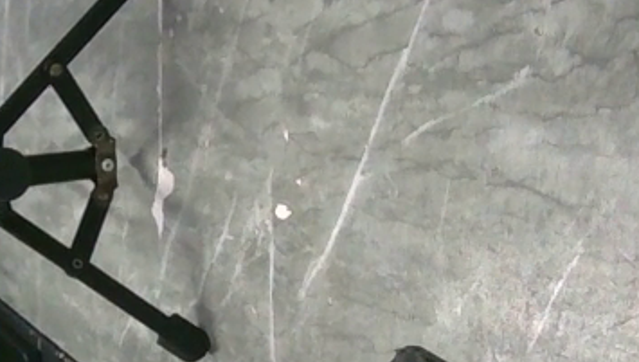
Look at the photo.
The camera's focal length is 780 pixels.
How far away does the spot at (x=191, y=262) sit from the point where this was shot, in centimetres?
The camera is 34.3 cm from the spot at (x=191, y=262).
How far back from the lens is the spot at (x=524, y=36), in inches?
I'd say 8.5 in.
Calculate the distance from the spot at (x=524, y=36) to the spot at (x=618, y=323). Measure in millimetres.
I get 77 mm.
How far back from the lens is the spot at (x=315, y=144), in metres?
Maybe 0.277 m.
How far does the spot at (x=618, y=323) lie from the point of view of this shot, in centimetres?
About 20.5 cm.
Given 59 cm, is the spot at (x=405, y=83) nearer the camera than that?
yes
